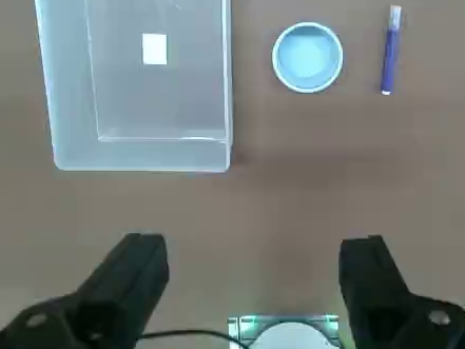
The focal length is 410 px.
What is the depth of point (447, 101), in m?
0.63
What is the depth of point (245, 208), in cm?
67.6
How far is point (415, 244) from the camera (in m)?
0.69
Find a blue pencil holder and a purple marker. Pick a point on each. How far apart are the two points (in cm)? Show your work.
Blue pencil holder: at (308, 57), depth: about 61.4 cm
Purple marker: at (390, 52), depth: about 60.6 cm
Offset across the image: about 12.2 cm
Depth offset = 61.4 - 60.6 = 0.8 cm
Straight-line distance = sqrt(offset across the image^2 + depth offset^2) = sqrt(12.2^2 + 0.8^2) = 12.2 cm
